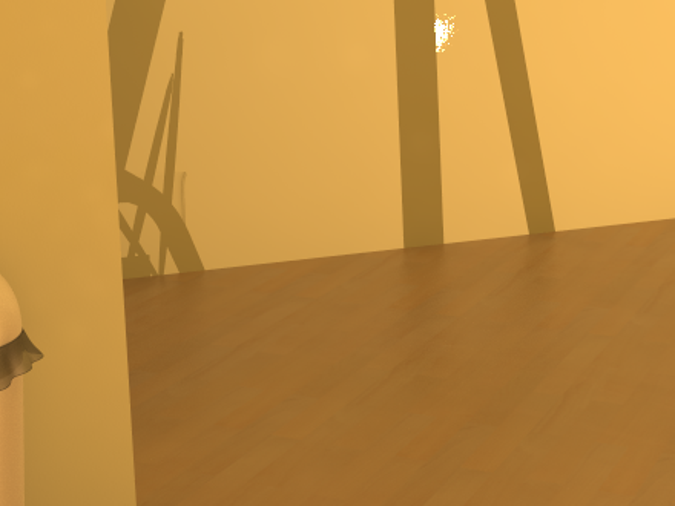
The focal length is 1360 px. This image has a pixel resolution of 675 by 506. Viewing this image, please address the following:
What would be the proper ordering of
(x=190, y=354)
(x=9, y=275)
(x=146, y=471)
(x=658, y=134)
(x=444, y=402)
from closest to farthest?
(x=9, y=275)
(x=146, y=471)
(x=444, y=402)
(x=190, y=354)
(x=658, y=134)

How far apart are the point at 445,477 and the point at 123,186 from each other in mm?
1518

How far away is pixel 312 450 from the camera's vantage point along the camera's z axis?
8.42 ft

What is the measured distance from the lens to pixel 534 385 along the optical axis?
285 centimetres

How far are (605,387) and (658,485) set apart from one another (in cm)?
48

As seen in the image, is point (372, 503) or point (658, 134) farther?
point (658, 134)

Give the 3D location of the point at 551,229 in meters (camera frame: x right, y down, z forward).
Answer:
(0.64, -0.07, 4.05)

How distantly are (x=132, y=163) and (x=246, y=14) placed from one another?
490mm

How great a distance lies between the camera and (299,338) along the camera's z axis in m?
3.18

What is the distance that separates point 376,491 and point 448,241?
165 centimetres

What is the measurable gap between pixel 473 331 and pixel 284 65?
96 cm

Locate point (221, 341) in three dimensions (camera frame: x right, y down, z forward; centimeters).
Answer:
(-26, 20, 318)

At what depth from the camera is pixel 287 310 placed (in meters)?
3.39

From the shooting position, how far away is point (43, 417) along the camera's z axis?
2.24 metres

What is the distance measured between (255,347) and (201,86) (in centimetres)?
83

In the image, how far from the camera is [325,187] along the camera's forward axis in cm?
379

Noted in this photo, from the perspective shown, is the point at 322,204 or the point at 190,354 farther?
the point at 322,204

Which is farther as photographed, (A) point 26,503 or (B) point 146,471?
(B) point 146,471

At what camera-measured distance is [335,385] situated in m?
2.88

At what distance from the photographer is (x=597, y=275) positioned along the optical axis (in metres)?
3.60

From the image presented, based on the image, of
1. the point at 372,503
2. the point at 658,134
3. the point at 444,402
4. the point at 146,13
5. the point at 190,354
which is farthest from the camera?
the point at 658,134

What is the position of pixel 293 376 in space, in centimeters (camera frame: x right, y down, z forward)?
(-9, 26, 294)

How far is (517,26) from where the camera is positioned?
385 cm
